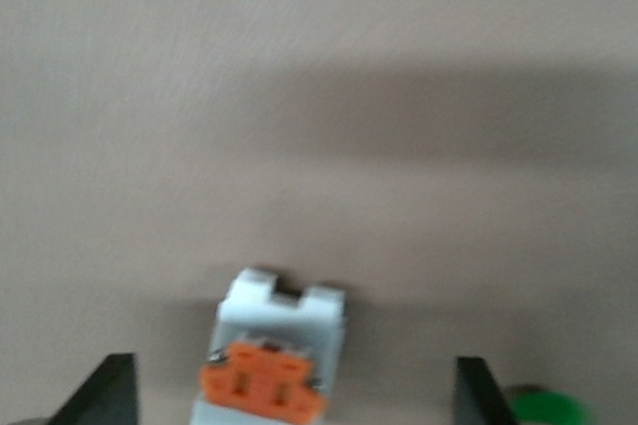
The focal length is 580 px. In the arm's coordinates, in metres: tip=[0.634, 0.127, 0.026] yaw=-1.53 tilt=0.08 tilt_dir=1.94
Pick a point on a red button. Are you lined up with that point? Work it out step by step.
Red button: pixel (270, 385)
Spot straight below the gripper: (296, 391)
Offset right in the picture: about -0.008 m
Offset up in the picture: about 0.001 m
Picture right, in the arm's axes = (cos(yaw), sin(yaw)) = (cos(-1.53), sin(-1.53)) = (0.041, -0.999)
Picture up, in the arm's axes = (-sin(yaw), cos(yaw)) = (0.999, 0.041)
Move = offset right * picture right + offset up * picture up = -0.008 * (0.041, -0.999) + 0.001 * (0.999, 0.041) = (0.001, 0.008) m
Goal = tip + move = (0.634, 0.127) + (0.001, 0.008) = (0.635, 0.135) m
Distance to move = sqrt(0.001^2 + 0.008^2) = 0.008 m
Lined up (within 0.02 m)? 0.008 < 0.02, so yes
